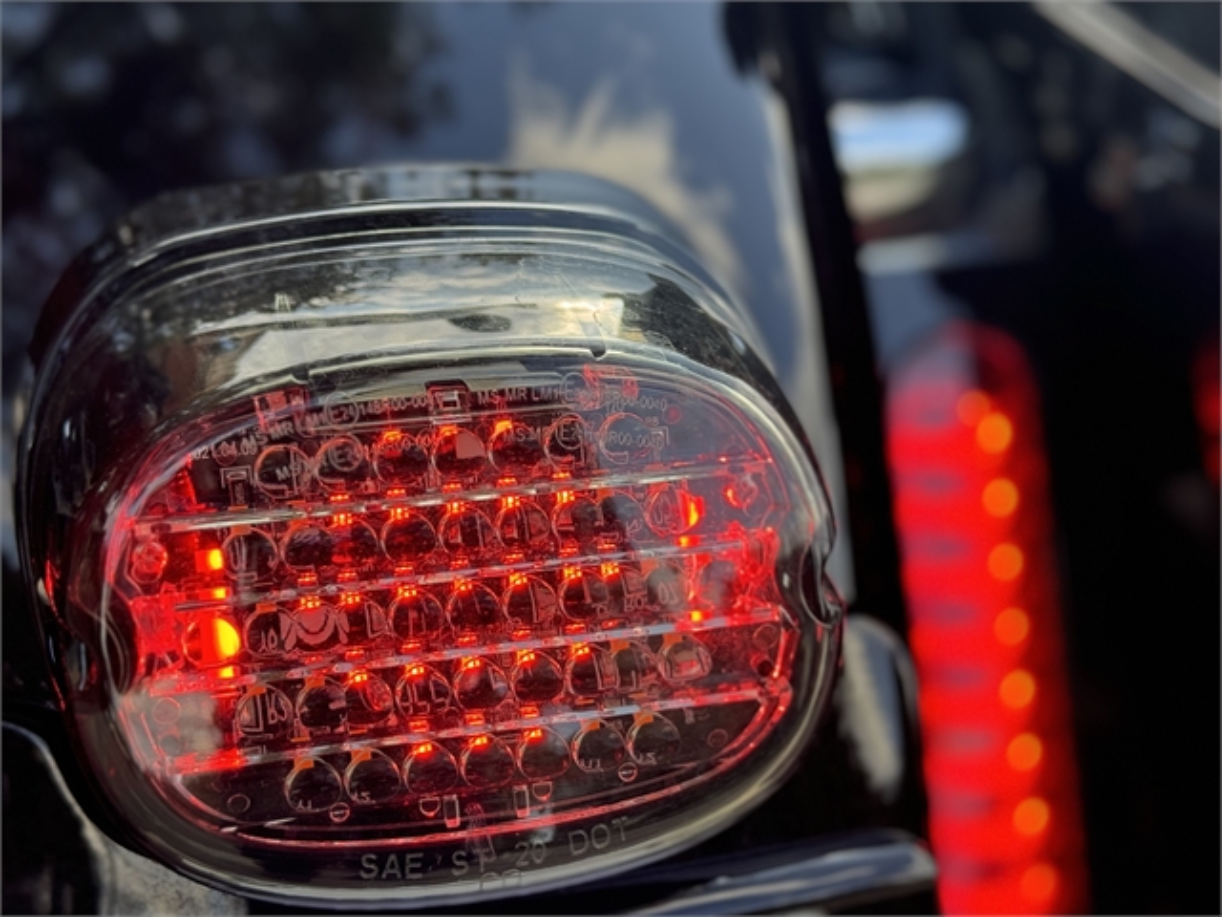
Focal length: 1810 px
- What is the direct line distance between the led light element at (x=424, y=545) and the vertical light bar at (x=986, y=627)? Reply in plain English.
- Straight line: 5.7 inches.
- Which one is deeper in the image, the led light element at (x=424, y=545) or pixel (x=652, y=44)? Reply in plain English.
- It would be pixel (x=652, y=44).
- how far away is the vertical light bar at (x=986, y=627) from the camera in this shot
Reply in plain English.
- 15.8 inches.
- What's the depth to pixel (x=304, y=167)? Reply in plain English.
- Around 14.0 inches.
